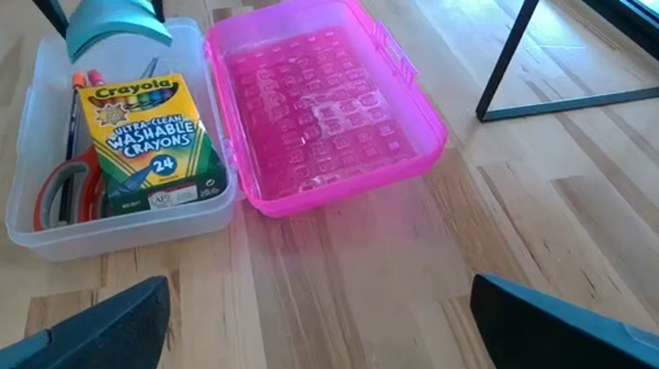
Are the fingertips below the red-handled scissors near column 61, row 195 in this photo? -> yep
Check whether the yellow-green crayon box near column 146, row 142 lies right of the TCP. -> nope
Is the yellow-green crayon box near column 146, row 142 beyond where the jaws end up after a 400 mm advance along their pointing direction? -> nope
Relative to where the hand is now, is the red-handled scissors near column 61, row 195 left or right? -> left
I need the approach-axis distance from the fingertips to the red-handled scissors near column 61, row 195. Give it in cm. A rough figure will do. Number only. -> 17
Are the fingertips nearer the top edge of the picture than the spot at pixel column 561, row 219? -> nope
